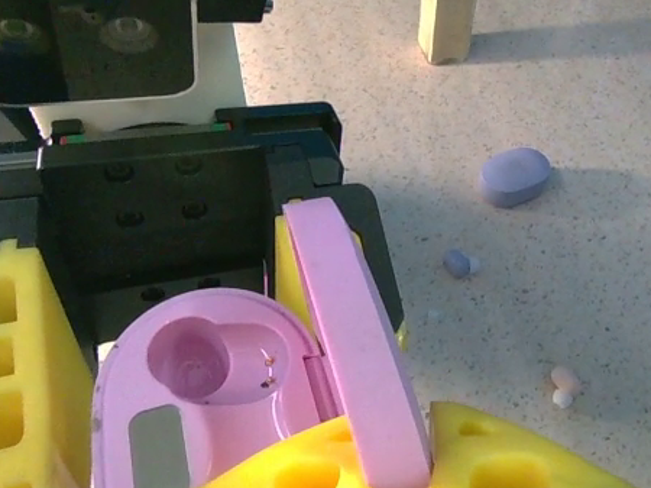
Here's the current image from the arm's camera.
1. If I nudge the pale earbud seen at (564, 385) closer to the purple earbud seen at (457, 262), which way does it travel in the photo, left or right?
left
2. After a horizontal flip of the picture, would the pale earbud seen at (564, 385) sit further to the right or left than the purple earbud seen at (457, 262)?
left
